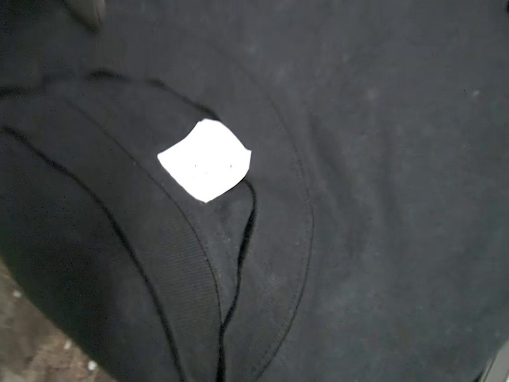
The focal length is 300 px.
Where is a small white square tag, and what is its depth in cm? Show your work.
Position in the image: (204, 159)
Edge pixels: (179, 185), (235, 135)
Size in the image = sqrt((235 - 179)**2 + (185 - 135)**2) = 75 px
Actual size ~ 3.3 cm
Depth = focal length * actual size / size in the image = 300 * 3.3 / 75 = 13.2 cm
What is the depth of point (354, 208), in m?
0.132
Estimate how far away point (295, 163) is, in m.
0.134
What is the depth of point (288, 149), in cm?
13.4
